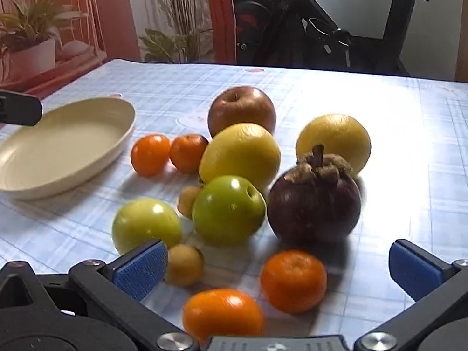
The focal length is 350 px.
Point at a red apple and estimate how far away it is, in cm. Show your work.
Pixel: (242, 112)
Endpoints: (208, 112), (275, 108)
Size in the image = sqrt((275 - 208)^2 + (112 - 108)^2) = 67 px
Physical size ≈ 6.1 cm
Distance from the camera = focal length * physical size / size in the image = 350 * 6.1 / 67 = 31.9 cm
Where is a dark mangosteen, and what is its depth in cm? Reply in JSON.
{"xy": [314, 201], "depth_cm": 20.5}
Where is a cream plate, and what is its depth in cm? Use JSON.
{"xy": [60, 145], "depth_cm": 37.0}
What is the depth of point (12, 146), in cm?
35.2
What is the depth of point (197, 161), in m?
0.305
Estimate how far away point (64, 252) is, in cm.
23.7
